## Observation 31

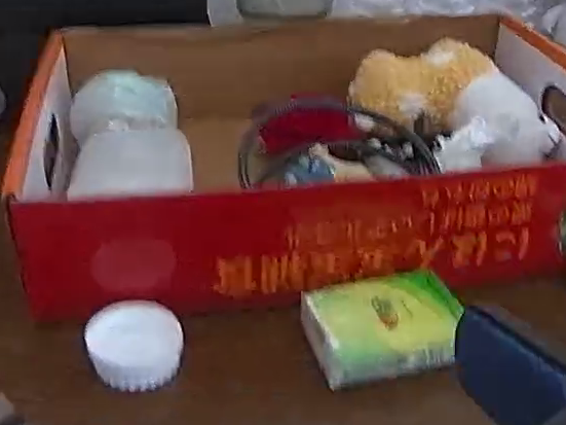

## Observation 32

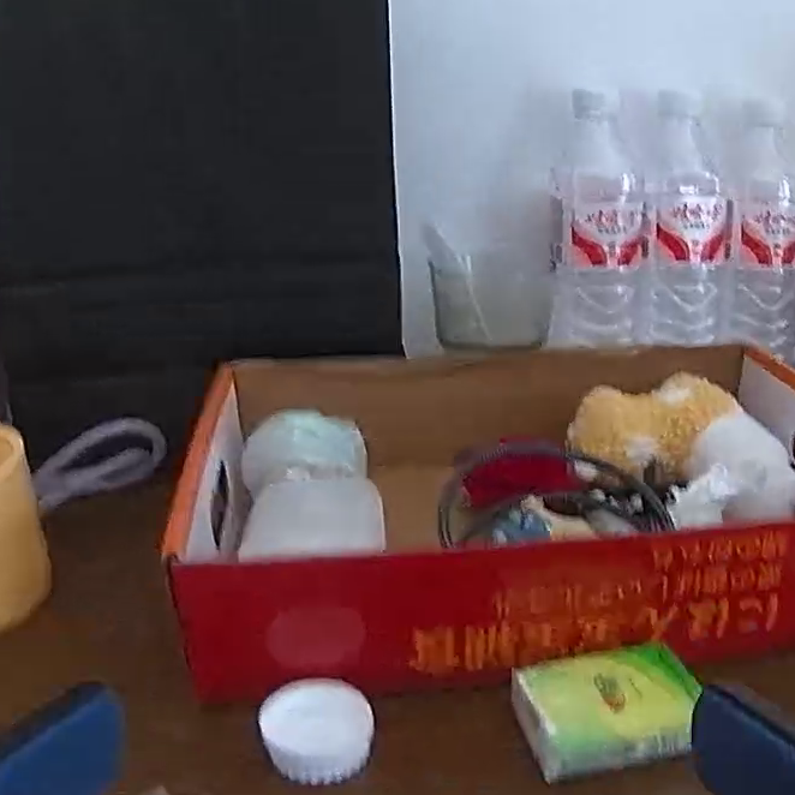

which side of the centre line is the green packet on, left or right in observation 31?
right
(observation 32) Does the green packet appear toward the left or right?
right
